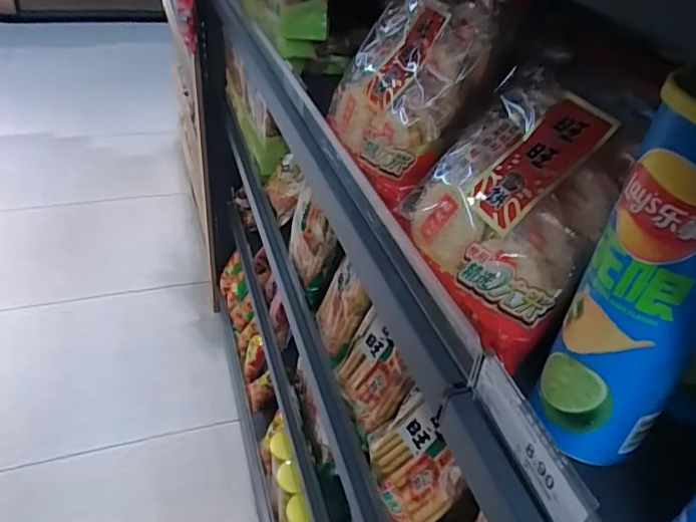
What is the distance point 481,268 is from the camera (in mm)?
383

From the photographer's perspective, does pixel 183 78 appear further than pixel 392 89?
Yes

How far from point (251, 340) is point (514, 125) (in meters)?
1.092

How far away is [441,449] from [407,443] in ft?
0.157

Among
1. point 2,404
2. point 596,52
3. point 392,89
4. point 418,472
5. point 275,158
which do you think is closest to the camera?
point 596,52

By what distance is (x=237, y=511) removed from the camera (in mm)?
1386

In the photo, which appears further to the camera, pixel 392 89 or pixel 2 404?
pixel 2 404

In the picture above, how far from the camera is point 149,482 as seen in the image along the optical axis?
1.412 meters

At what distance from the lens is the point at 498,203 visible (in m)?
0.386

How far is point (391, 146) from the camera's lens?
486 millimetres

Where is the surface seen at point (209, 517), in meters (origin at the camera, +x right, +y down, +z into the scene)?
(-0.344, 0.635, 1.395)

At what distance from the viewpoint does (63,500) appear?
137.8cm

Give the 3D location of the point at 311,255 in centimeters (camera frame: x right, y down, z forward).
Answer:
(-5.2, -0.8, 79.5)

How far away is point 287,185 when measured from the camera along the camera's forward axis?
3.128ft

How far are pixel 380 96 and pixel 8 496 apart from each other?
4.563 ft

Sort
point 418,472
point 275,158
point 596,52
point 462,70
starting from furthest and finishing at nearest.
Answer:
point 275,158
point 418,472
point 462,70
point 596,52

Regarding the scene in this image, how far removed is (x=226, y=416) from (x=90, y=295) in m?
0.663

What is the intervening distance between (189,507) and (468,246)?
1.284 metres

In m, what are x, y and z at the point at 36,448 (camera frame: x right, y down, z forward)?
(-0.788, 0.473, 1.426)

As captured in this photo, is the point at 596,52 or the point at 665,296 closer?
the point at 665,296

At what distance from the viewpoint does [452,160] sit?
1.436 ft

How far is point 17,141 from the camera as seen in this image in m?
2.332

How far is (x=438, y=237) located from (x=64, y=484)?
1.351 meters
